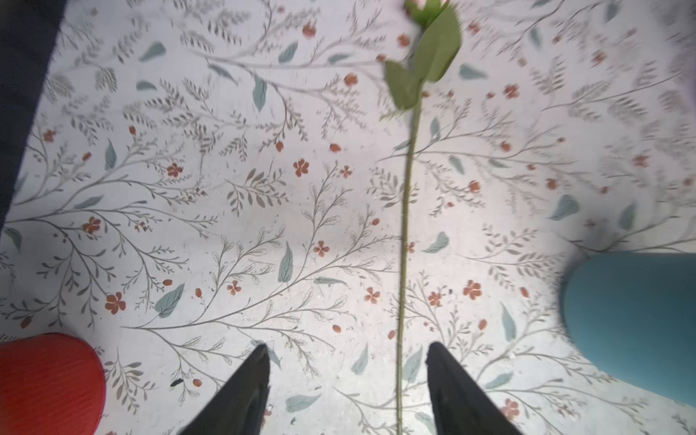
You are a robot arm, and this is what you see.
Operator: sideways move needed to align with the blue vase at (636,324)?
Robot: right 20.0 cm
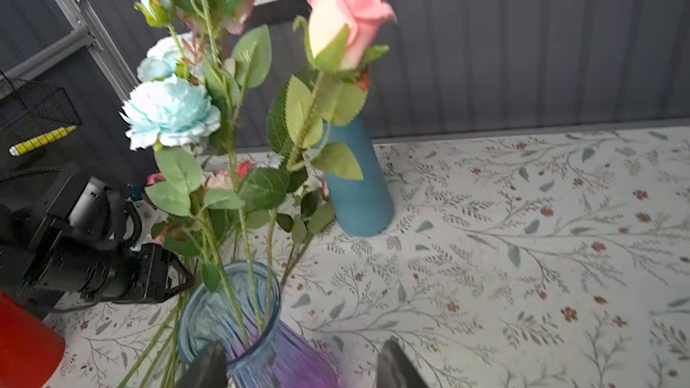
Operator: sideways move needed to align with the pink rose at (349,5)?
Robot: right 3.1 cm
